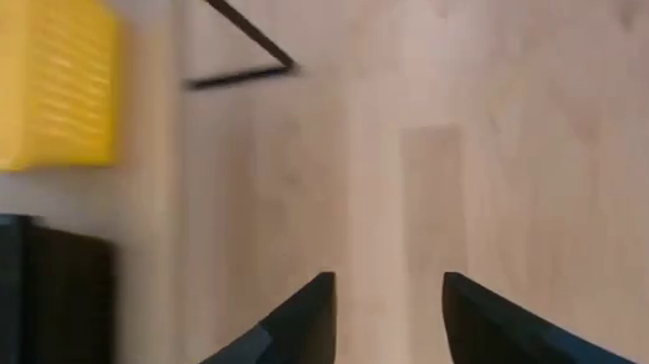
- What is the separation between the fingertips and the yellow basket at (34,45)?
- Estimated at 35.3 centimeters.
